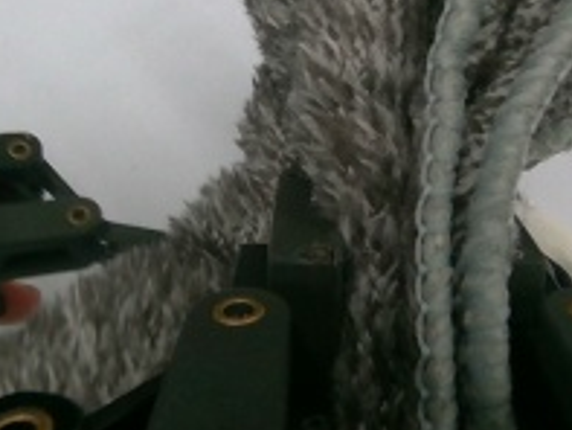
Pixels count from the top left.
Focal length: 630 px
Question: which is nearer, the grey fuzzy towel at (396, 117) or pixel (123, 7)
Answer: The grey fuzzy towel at (396, 117)

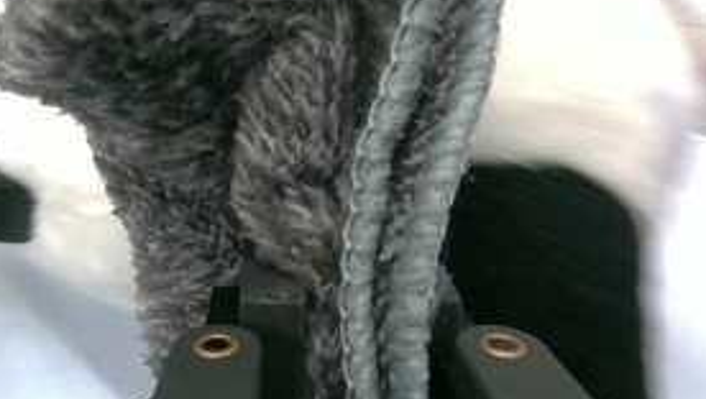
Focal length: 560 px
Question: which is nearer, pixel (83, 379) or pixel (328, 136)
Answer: Pixel (328, 136)

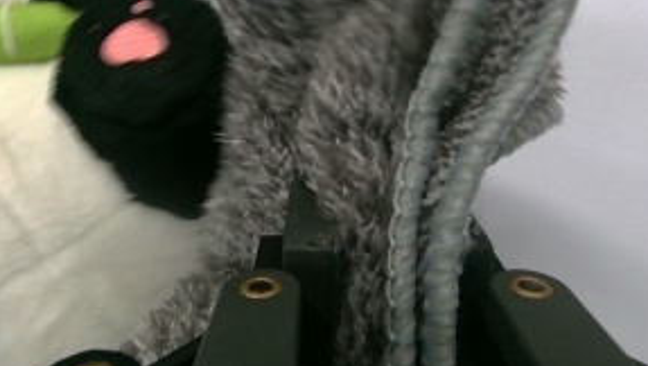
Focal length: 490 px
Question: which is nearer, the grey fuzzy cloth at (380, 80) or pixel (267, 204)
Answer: The grey fuzzy cloth at (380, 80)

